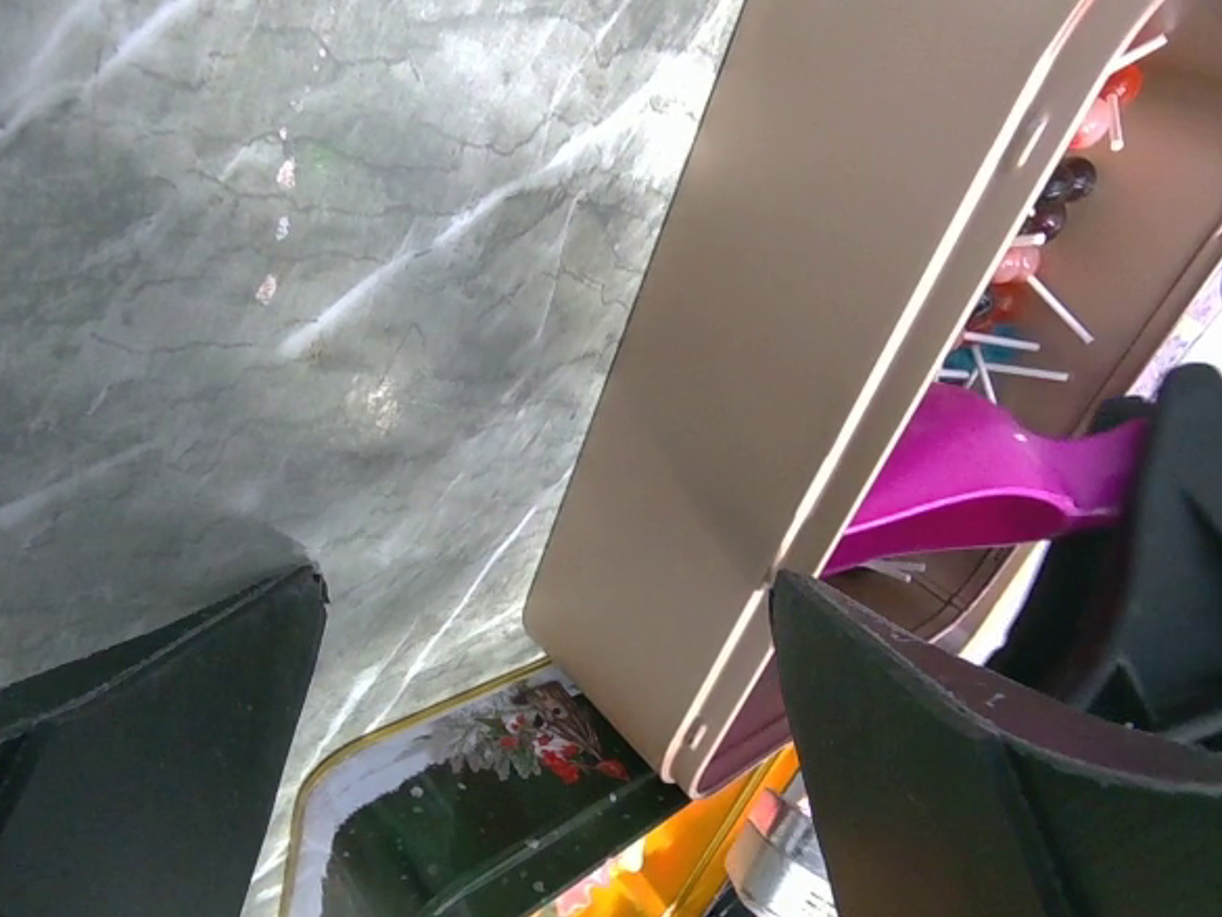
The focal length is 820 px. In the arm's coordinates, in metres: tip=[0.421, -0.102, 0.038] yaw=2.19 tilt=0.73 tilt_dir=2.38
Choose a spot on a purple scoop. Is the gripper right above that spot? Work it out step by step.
Purple scoop: at (968, 481)
Spot straight below the gripper: (451, 501)
Gap right in the image ≈ 0.101 m
Gap up in the image ≈ -0.012 m (measured parallel to the ground, though from here the point appears above the landing spot)
Image right, in the arm's axes = (cos(yaw), sin(yaw)) = (cos(2.19), sin(2.19)) = (-0.580, 0.814)
Image up, in the arm's axes = (-sin(yaw), cos(yaw)) = (-0.814, -0.580)
Move = gap right × image right + gap up × image up = 0.101 × (-0.580, 0.814) + (-0.012) × (-0.814, -0.580) = (-0.049, 0.089) m
New position = tip + move = (0.421, -0.102) + (-0.049, 0.089) = (0.372, -0.013) m
Distance to move = √((-0.049)² + 0.089²) = 0.102 m
Lined up (within 0.02 m)? 0.102 ≥ 0.02, so no
